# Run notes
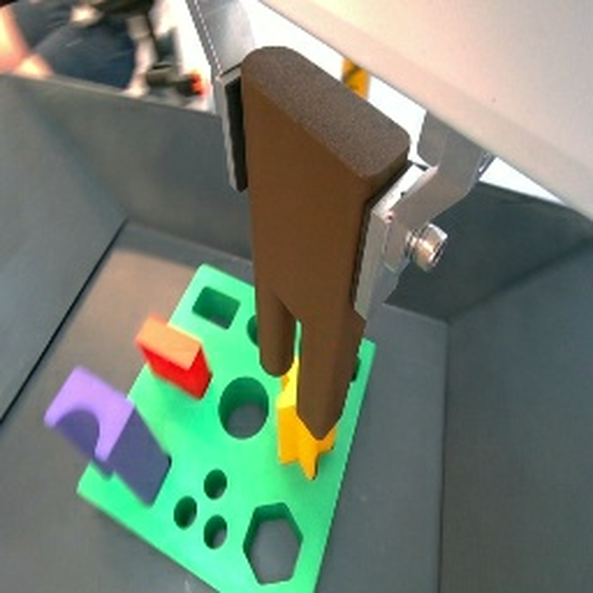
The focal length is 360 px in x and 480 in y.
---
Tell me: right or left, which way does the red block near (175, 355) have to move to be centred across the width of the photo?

Right.

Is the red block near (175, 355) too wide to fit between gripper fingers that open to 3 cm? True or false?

True.

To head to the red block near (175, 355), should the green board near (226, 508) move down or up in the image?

Up.

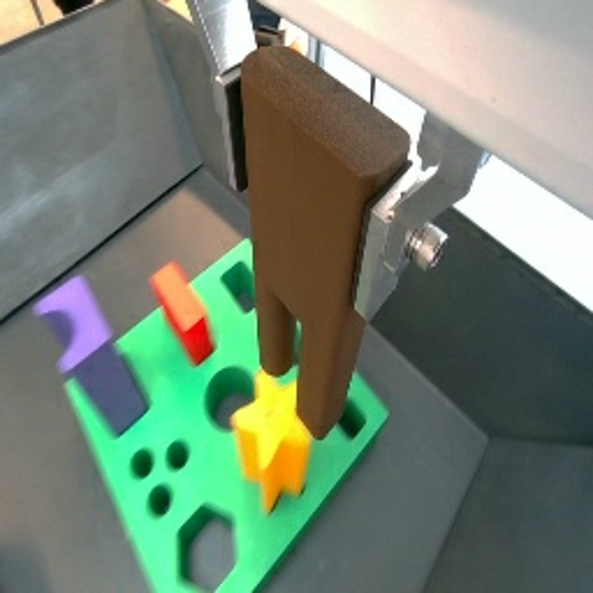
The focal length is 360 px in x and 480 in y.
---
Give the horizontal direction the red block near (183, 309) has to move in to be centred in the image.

Right.

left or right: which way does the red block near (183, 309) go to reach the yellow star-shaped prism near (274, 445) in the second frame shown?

Right.

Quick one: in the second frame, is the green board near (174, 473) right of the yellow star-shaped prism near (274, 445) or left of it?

Left.

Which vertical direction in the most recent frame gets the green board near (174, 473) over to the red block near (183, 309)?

Up.

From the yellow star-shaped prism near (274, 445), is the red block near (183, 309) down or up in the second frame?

Up.

